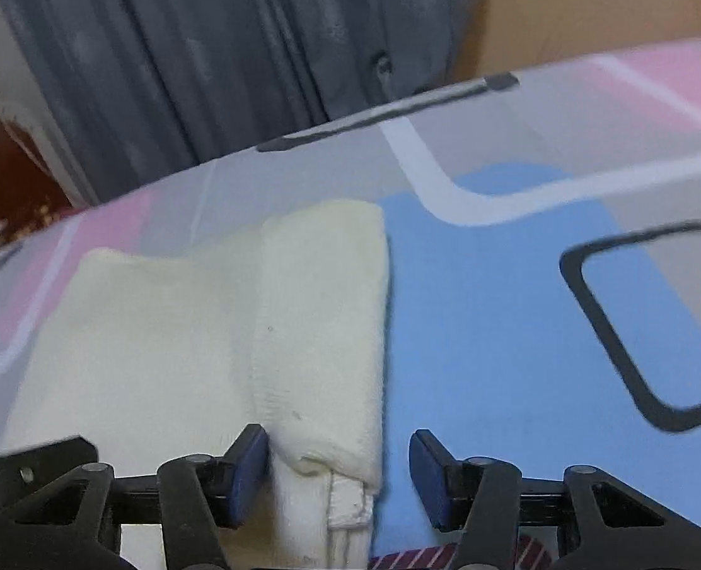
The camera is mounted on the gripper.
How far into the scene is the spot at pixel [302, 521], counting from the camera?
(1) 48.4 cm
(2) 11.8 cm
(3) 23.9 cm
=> 2
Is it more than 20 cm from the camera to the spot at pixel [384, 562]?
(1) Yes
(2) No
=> 2
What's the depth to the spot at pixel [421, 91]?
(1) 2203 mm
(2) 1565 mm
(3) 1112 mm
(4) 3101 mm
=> 3
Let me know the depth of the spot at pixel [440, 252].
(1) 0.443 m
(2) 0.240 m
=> 2
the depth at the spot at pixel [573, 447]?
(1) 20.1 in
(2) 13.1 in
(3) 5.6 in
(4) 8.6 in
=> 3
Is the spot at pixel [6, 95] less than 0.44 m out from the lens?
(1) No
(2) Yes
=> 1
